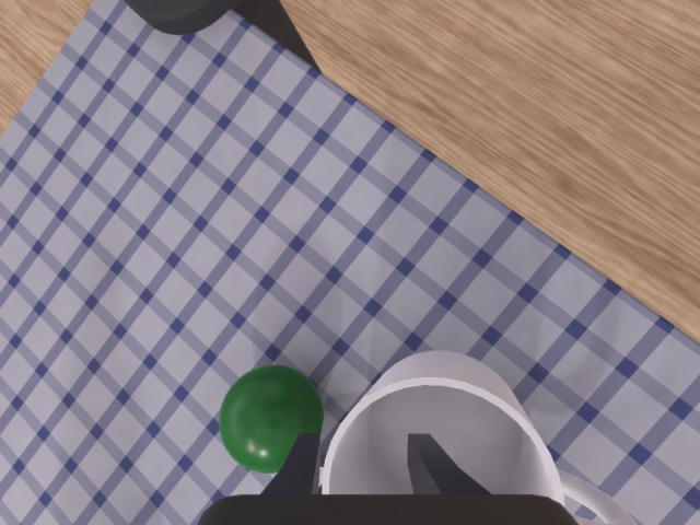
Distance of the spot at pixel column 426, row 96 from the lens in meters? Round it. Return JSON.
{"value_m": 1.18}
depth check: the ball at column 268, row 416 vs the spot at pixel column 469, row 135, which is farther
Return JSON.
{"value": "spot at pixel column 469, row 135"}
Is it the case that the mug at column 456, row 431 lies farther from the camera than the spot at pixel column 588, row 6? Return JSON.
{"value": false}
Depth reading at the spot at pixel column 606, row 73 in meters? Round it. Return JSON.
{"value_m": 1.08}
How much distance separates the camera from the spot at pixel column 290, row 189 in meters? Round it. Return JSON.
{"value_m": 0.29}
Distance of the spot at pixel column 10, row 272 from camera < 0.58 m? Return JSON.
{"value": true}
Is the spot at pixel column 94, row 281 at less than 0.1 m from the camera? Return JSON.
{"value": false}
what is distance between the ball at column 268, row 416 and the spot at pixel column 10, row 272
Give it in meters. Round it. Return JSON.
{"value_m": 0.25}
